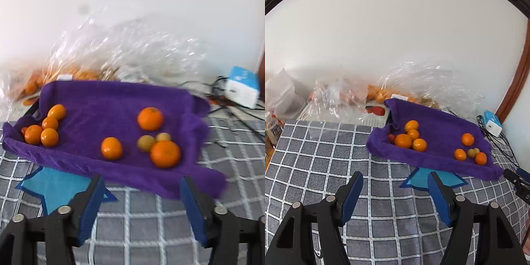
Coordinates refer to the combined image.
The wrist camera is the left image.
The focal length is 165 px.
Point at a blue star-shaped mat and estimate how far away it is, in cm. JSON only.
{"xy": [56, 186], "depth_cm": 21.7}
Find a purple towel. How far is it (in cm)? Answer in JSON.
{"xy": [112, 103], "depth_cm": 34.3}
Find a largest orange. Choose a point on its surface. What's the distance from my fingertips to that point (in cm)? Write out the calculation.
Where the fingertips would meet: at (143, 181), depth: about 12.9 cm
Largest orange: at (164, 153), depth: about 22.5 cm
Ahead = object depth - fingertip depth = 22.5 - 12.9 = 9.6 cm
Right of the fingertips: about 3.0 cm
Down from the fingertips: about -1.3 cm
Straight-line distance = sqrt(ahead^2 + right^2 + down^2) = sqrt(9.6^2 + 3.0^2 + (-1.3)^2) = 10.1 cm
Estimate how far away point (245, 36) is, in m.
0.373
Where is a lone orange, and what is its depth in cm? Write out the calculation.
Pixel: (150, 118)
Edge pixels: (136, 119), (163, 119)
Size in the image = 163 - 136 = 27 px
Real size: about 4.5 cm
Depth = focal length * real size / size in the image = 165 * 4.5 / 27 = 27.5 cm
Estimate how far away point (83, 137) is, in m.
0.277
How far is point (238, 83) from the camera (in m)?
0.342
